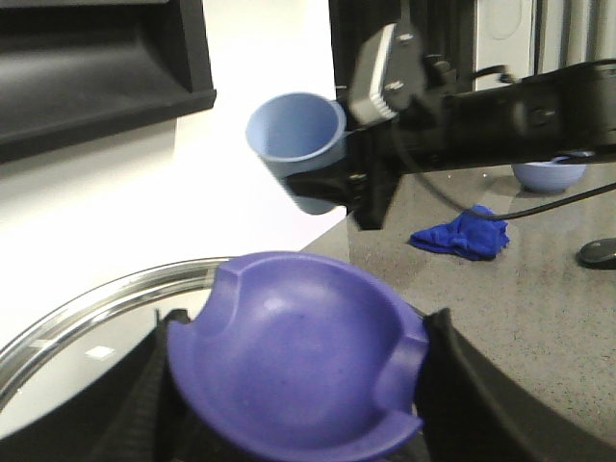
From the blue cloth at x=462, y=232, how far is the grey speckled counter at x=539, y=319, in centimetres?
22.6 centimetres
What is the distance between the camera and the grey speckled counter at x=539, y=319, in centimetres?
62.5 centimetres
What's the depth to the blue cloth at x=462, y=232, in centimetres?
82.2 centimetres
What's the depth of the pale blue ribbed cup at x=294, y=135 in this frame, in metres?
0.427 metres
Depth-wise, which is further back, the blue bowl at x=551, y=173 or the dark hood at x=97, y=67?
the blue bowl
